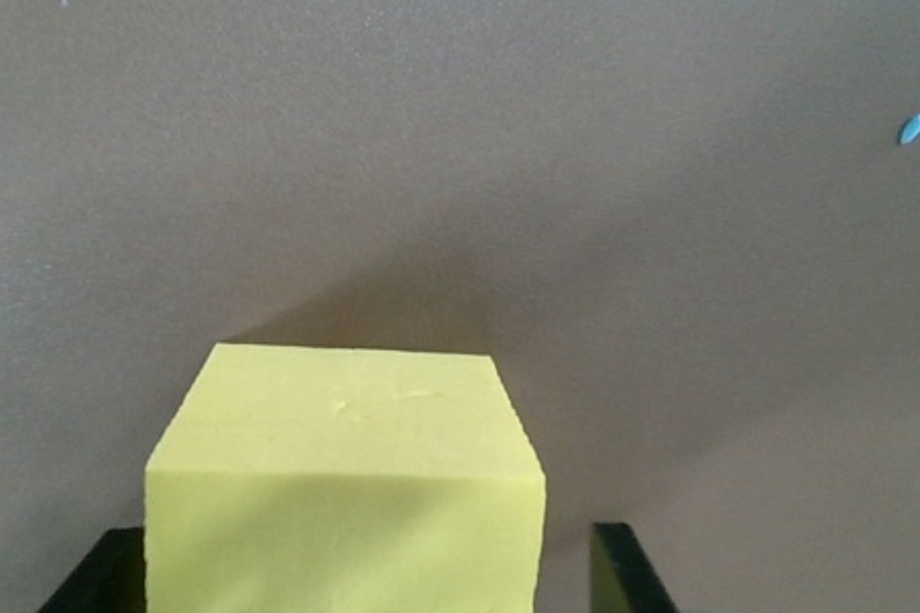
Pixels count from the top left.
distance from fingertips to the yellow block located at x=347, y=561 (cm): 4.1
